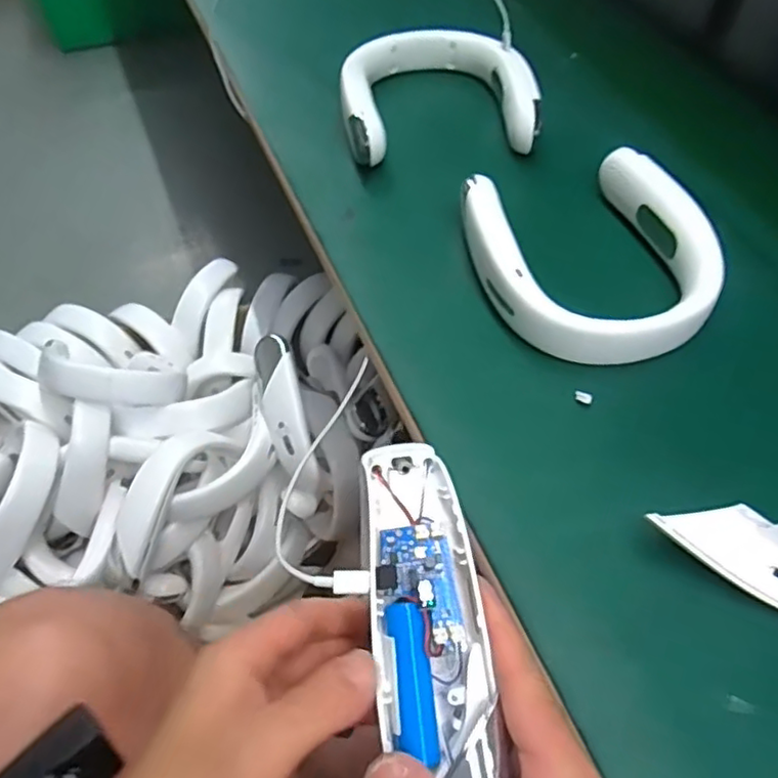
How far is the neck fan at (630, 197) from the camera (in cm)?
54.6
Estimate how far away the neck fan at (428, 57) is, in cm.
69.4
